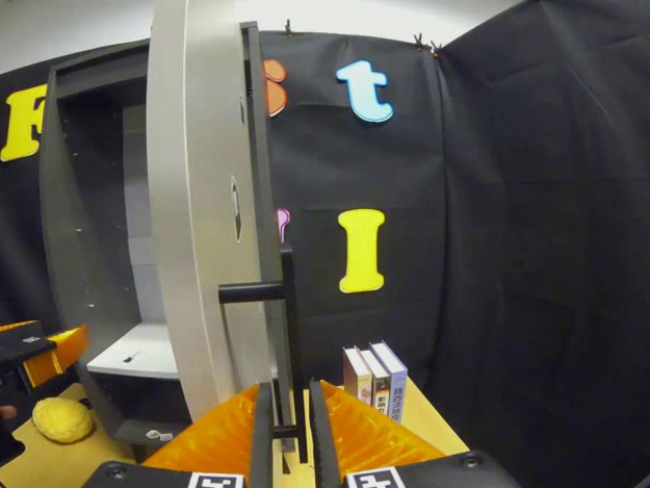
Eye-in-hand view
Input: Distance, the surface at (479,344) to the surface at (487,36)?
(A) 1.202m
(B) 1.968m
(C) 3.223m
Output: (A) 1.202m
Input: Quick one: depth of the surface at (479,344)?
(A) 0.552m
(B) 3.757m
(C) 1.046m
(D) 1.982m
Output: (C) 1.046m
Input: Is the surface at (403,455) less than 0.2m from the camera?
(A) No
(B) Yes
Output: (B) Yes
